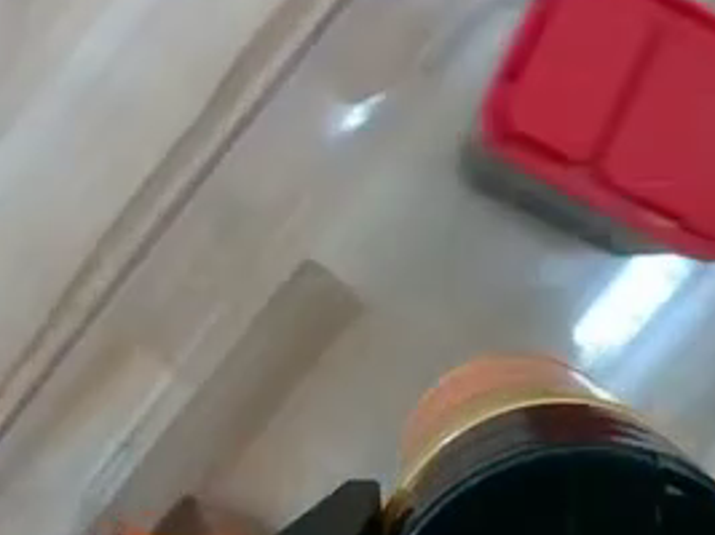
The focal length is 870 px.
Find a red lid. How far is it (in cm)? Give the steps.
Location: (646, 111)
Edge pixels: (595, 209), (703, 5)
Span in the image = √((703 - 595)² + (209 - 5)²) = 231 px
Actual span ≈ 4.7 cm
Distance from the camera = focal length · actual span / span in the image = 870 · 4.7 / 231 = 17.7 cm
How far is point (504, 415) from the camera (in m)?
0.104
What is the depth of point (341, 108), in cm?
25.6
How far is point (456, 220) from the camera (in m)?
0.263
